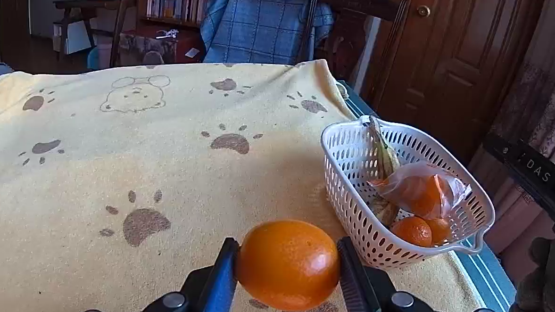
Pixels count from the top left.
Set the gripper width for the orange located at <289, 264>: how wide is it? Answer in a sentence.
From the image, the width of the orange located at <289, 264> is estimated at 3.9 cm.
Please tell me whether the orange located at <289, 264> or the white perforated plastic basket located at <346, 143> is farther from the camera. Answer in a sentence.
Depth comparison of the orange located at <289, 264> and the white perforated plastic basket located at <346, 143>: the farther is the white perforated plastic basket.
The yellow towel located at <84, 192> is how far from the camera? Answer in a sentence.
The distance between the lens and the yellow towel located at <84, 192> is 23.8 cm.
